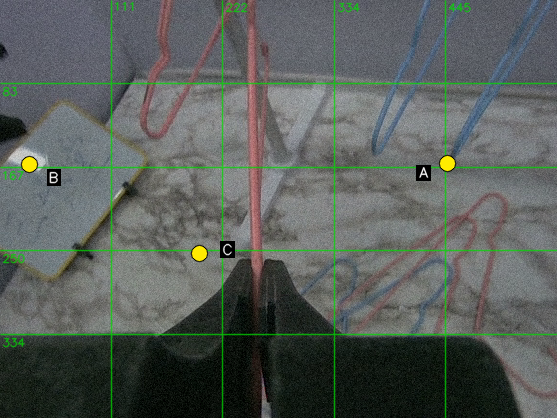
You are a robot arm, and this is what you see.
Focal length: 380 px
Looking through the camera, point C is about 663 millimeters away.
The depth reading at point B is 713 millimeters.
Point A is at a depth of 624 millimeters.
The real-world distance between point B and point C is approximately 374 millimeters.
